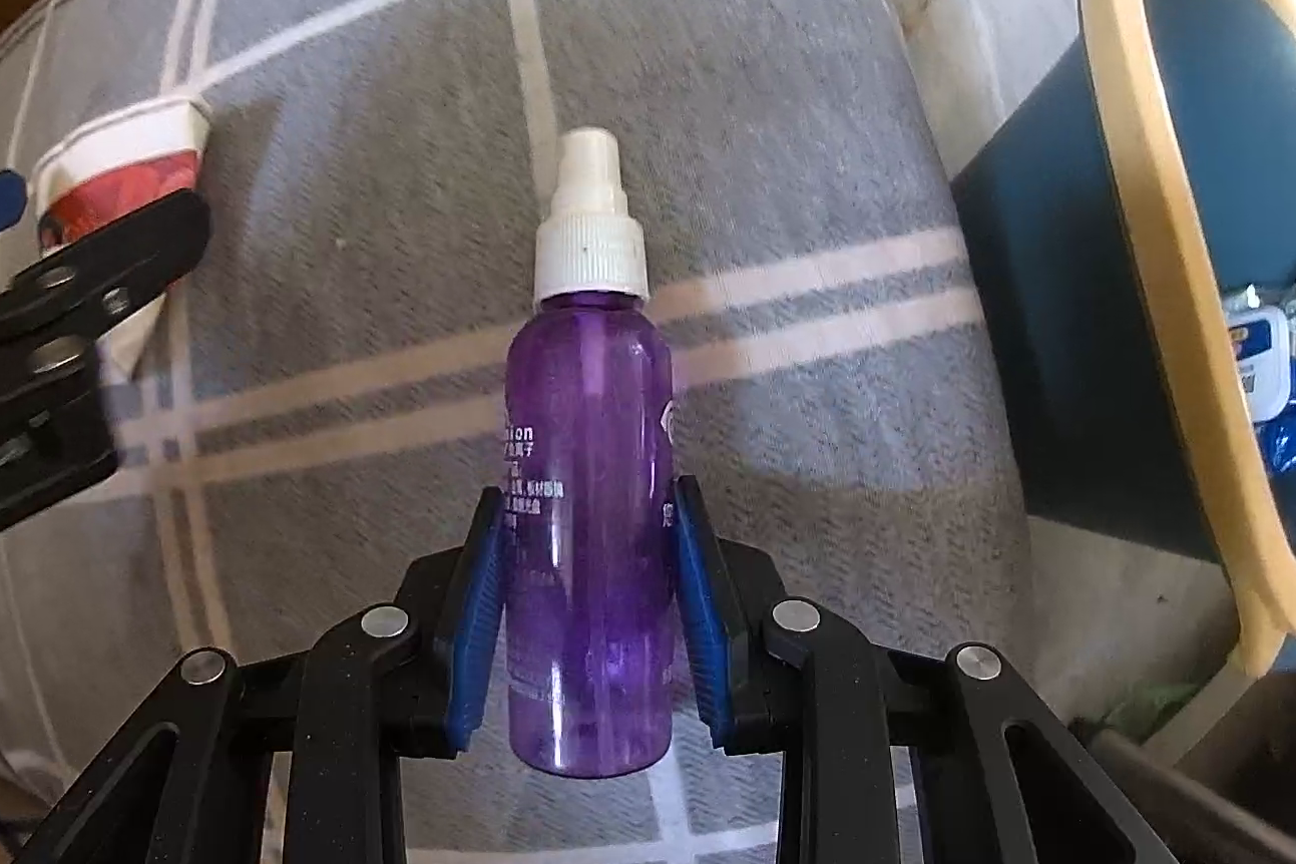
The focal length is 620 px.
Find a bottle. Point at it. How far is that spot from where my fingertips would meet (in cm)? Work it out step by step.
Where the fingertips would meet: pixel (599, 522), depth ≈ 12.9 cm
Bottle: pixel (589, 510), depth ≈ 10.0 cm
Forward = object depth − fingertip depth = 10.0 − 12.9 = -2.9 cm
Right of the fingertips ≈ -0.2 cm
Down from the fingertips ≈ -1.0 cm
Straight-line distance = √(forward² + right² + down²) = √((-2.9)² + (-0.2)² + (-1.0)²) = 3.1 cm
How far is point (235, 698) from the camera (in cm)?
6.1
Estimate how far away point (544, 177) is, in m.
0.144
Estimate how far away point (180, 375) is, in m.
0.150
